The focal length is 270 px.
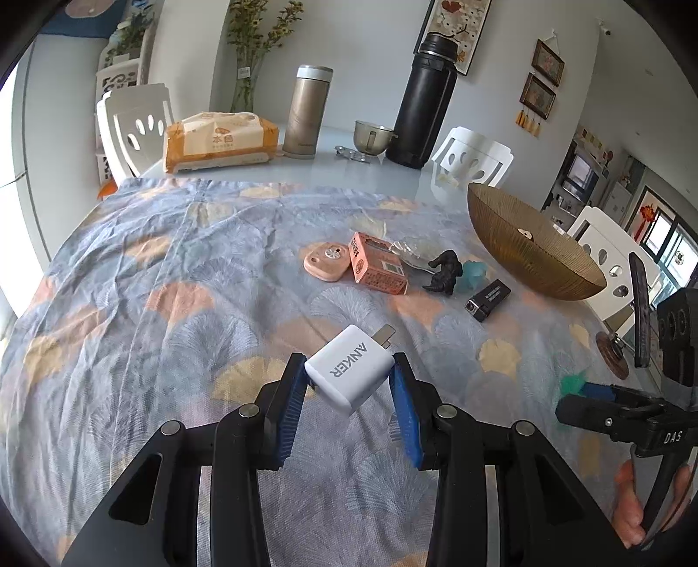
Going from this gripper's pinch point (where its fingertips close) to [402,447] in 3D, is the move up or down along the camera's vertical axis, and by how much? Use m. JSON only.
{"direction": "down", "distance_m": 0.053}

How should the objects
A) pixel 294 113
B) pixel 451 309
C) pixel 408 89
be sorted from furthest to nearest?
1. pixel 408 89
2. pixel 294 113
3. pixel 451 309

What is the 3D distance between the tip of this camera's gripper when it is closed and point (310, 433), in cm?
4.4

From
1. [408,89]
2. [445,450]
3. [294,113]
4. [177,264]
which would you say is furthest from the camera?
[408,89]

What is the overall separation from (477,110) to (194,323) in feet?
4.441

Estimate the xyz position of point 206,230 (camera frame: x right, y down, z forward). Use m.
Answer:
(-0.136, -0.060, 0.232)

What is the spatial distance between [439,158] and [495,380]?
3.308 ft

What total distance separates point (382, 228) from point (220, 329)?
224 mm

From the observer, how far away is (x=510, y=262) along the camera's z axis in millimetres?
277

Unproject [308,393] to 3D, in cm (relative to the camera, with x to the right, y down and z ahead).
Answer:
(-2.1, 5.8, 14.4)

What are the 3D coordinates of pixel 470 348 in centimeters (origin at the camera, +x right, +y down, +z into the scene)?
(10.2, 4.7, 19.9)

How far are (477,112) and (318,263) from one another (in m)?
1.255

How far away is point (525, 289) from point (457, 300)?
0.467 feet

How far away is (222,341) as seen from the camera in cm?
15.2

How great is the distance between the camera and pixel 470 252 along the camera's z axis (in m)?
0.330

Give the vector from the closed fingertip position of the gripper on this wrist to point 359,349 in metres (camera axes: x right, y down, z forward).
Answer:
(0.006, -0.011, -0.023)

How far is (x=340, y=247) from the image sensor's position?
248 millimetres

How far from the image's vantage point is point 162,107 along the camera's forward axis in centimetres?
49.9

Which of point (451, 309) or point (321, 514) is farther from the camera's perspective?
point (451, 309)

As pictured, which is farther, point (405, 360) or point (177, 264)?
point (177, 264)

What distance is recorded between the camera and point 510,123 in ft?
3.176

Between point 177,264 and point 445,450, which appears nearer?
point 445,450

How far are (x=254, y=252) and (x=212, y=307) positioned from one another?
0.236ft

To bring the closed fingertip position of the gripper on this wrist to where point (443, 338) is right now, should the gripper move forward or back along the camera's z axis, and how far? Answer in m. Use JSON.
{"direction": "forward", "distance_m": 0.071}

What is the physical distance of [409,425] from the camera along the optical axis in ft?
0.248

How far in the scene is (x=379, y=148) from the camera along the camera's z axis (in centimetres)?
61.8

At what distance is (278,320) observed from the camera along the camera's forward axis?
0.177m
